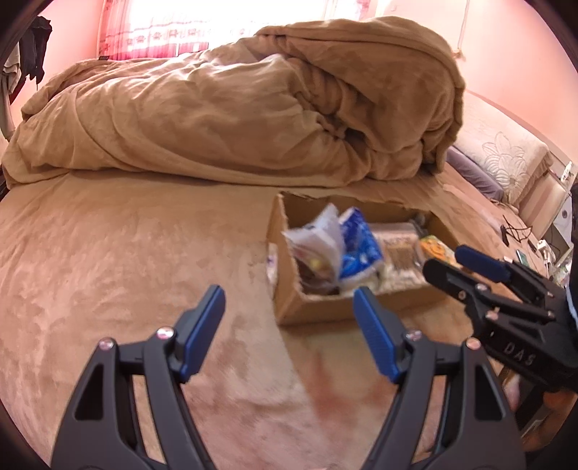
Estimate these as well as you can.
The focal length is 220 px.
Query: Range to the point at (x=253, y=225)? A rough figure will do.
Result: Its depth is about 11 inches.
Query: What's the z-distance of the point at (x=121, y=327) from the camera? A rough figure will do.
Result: The depth is 6 inches.
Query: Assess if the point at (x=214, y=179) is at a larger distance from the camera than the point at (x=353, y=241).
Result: Yes.
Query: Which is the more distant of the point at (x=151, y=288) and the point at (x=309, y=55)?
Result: the point at (x=309, y=55)
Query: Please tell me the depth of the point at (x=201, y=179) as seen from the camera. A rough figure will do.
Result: I'd say 13 inches.
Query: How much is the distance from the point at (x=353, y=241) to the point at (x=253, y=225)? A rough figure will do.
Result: Straight line: 5 inches.
